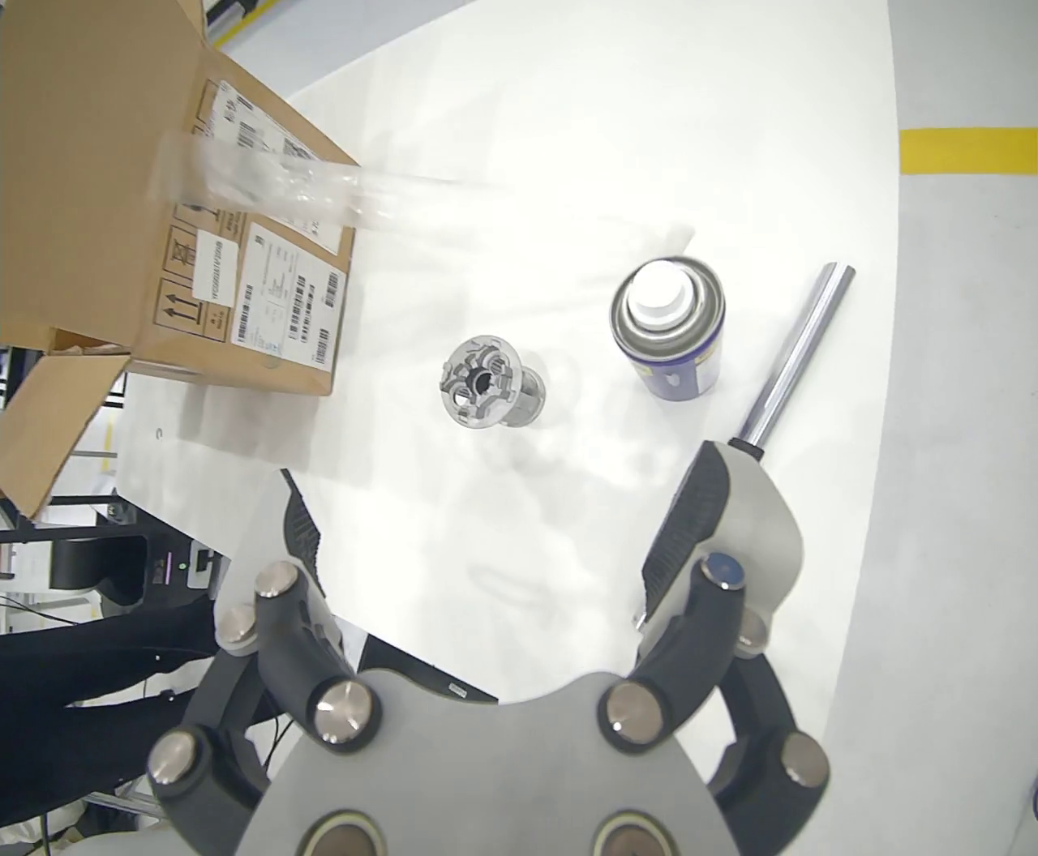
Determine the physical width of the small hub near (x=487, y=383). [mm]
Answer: 72
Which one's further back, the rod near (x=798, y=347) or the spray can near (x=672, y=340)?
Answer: rod
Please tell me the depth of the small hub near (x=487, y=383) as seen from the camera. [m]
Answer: 0.240
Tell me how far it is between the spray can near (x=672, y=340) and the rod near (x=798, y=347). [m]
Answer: 0.106
